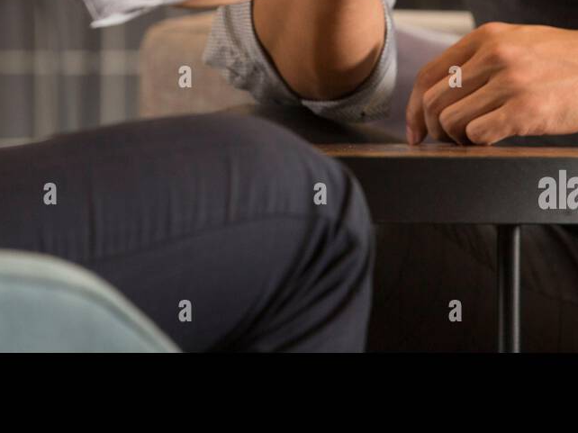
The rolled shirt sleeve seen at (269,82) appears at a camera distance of 1.83 meters.
